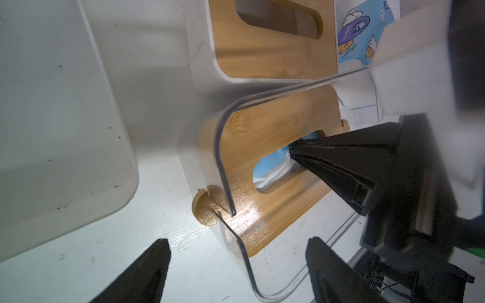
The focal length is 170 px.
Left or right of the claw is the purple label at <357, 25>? Right.
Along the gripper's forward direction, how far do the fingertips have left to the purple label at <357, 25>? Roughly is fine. 26 centimeters.
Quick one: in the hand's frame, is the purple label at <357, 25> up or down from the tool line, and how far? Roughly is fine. 13 centimeters up.
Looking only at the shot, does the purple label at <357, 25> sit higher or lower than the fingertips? Higher.
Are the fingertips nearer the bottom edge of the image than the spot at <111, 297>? No.
